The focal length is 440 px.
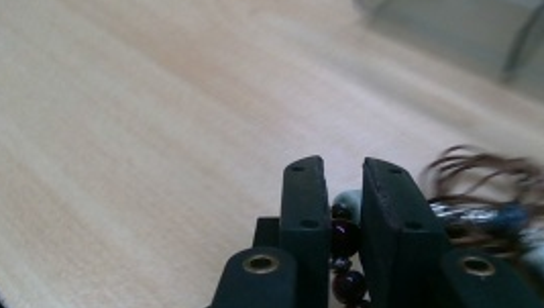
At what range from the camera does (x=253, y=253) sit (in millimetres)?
73

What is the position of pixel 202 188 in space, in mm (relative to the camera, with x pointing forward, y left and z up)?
(145, 22, -11)

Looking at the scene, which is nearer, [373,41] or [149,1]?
[373,41]

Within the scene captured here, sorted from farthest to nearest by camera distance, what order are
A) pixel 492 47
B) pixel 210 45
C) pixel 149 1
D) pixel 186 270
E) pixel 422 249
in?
1. pixel 149 1
2. pixel 210 45
3. pixel 492 47
4. pixel 186 270
5. pixel 422 249

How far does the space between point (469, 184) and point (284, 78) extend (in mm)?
77

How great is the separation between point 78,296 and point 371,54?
129 millimetres

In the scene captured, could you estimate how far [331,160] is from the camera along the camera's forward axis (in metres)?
0.14

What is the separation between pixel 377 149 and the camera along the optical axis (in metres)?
0.14

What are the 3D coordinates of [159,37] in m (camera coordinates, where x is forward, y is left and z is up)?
(0.195, 0.047, 0.049)

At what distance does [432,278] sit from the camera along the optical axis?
6.9 centimetres

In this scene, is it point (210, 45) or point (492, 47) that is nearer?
point (492, 47)

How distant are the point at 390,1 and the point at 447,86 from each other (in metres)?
0.05

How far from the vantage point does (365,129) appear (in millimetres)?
149

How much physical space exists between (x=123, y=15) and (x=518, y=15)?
0.17m

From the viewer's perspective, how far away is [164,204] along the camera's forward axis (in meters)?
0.14

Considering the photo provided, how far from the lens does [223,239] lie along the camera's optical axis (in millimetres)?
133

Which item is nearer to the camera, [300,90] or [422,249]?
[422,249]

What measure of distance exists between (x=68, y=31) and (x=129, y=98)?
5.8 centimetres

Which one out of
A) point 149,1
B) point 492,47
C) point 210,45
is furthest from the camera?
point 149,1

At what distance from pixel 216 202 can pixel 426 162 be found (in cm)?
6.8

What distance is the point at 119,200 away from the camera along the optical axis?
148 millimetres

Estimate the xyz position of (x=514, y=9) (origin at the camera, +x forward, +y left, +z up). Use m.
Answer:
(0.171, -0.096, 0.057)

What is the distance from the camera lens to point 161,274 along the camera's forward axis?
13.0 centimetres
